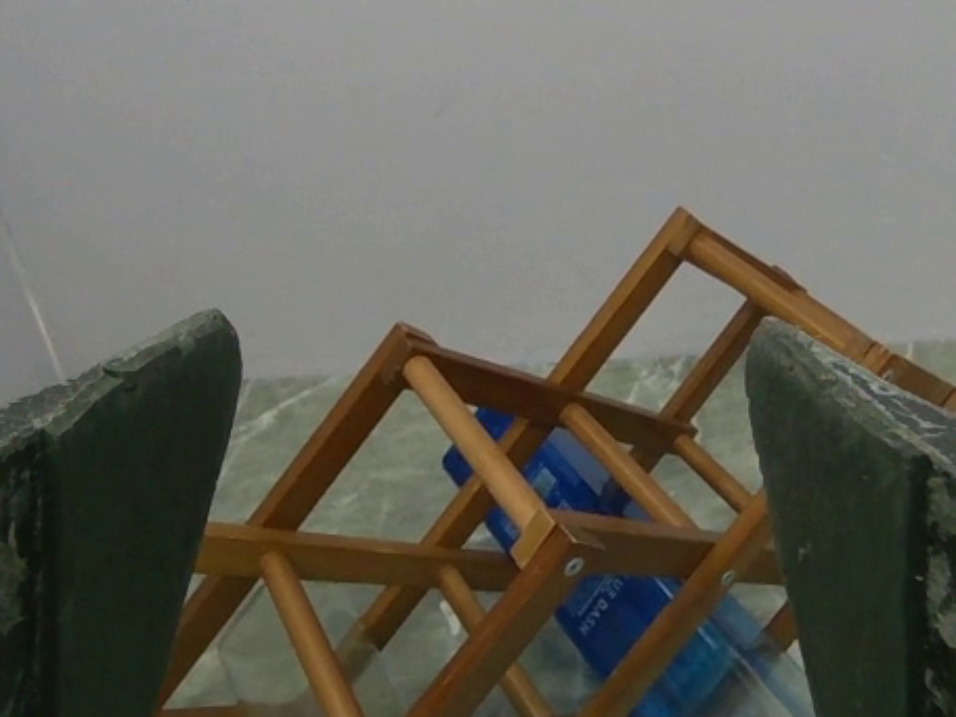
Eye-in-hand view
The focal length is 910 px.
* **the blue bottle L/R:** right
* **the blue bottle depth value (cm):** 43
